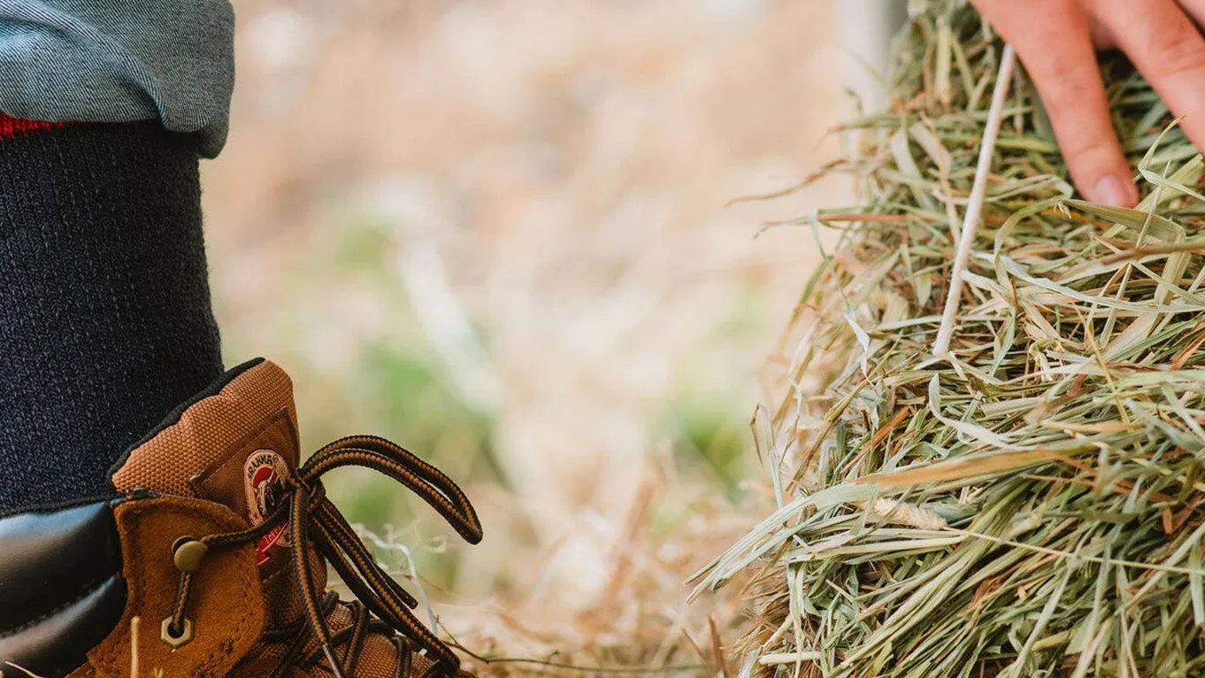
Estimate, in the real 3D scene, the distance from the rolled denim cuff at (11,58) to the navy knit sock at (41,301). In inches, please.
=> 3.3
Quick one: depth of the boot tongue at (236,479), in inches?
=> 34.2
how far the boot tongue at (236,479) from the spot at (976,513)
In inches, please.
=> 9.9
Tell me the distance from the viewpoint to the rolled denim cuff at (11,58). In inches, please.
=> 32.8
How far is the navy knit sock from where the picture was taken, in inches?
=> 33.9
